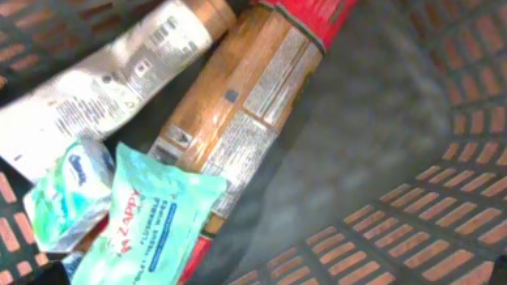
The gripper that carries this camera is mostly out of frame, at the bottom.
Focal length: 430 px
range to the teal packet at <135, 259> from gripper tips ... 0.222 m
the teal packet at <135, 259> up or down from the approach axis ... down
